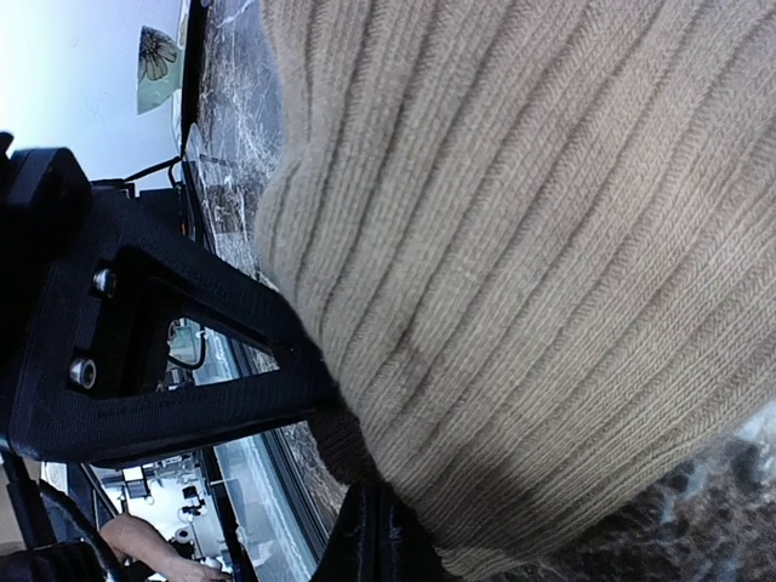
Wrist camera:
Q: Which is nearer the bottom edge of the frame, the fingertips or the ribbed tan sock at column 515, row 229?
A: the fingertips
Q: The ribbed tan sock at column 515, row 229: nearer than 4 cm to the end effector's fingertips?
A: no
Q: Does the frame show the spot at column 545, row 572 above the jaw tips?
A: no
